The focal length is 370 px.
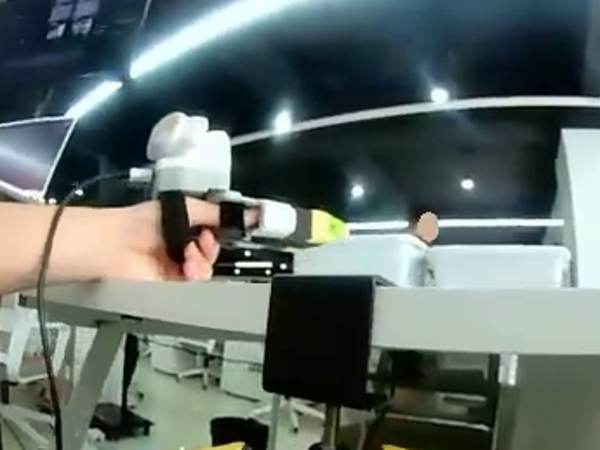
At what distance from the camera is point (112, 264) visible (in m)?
0.26

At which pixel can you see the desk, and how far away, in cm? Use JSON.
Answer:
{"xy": [580, 318], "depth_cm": 10.0}

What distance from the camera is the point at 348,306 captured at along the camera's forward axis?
0.480ft

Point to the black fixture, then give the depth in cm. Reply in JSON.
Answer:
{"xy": [322, 341], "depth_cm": 14.7}

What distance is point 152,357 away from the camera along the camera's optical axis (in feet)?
12.24

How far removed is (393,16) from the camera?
2455mm

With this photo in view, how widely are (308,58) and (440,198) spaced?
9.293 feet

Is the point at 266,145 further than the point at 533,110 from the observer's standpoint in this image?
Yes

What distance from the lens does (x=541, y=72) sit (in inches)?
95.67

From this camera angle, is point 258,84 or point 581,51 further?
point 258,84

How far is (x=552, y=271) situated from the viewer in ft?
2.62

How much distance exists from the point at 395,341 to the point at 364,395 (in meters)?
0.03

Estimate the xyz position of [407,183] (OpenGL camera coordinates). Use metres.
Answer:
(1.408, 0.570, -4.684)

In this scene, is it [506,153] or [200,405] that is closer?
[200,405]

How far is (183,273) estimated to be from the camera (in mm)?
303

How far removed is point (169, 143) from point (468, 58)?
3062mm

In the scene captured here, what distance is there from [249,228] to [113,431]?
1.86 metres

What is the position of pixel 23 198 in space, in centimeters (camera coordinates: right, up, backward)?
(-60.5, 7.8, -63.7)

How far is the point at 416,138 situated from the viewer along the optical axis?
148.75 inches
